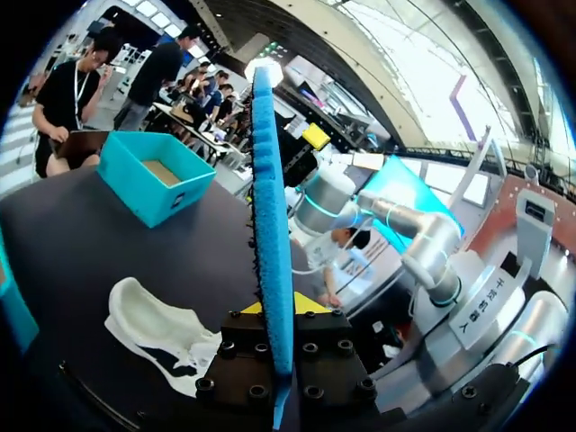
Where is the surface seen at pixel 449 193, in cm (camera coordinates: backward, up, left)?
(-231.5, 44.6, -274.9)

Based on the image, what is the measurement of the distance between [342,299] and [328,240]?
0.88m

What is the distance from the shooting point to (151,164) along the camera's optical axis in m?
0.63

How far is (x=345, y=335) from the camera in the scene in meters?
0.06

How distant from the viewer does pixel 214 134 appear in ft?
6.86

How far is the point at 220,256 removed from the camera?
575 mm

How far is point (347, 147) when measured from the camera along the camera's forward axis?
6.13 metres

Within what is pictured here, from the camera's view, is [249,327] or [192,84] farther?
[192,84]

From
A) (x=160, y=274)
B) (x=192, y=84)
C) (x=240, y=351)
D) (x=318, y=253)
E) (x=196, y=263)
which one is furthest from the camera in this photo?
(x=192, y=84)

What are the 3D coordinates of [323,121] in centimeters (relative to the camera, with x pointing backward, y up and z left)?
(-574.8, 332.4, -125.1)

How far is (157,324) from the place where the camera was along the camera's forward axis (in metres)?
0.21

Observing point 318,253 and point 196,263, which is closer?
point 196,263

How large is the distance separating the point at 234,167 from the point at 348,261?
2335 millimetres

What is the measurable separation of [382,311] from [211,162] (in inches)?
107.18

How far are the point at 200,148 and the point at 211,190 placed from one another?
1892 millimetres

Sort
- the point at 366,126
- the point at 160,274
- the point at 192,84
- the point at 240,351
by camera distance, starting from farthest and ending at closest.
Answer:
the point at 366,126, the point at 192,84, the point at 160,274, the point at 240,351

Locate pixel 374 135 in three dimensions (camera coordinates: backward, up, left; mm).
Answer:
(-5611, 2933, -3050)

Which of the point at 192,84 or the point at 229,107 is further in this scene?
the point at 229,107

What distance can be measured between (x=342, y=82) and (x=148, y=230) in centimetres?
641.0

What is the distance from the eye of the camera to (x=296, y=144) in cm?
27.1

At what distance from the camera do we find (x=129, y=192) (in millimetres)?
380

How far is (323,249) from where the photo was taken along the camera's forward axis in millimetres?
1520

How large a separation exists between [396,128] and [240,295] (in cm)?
665.6
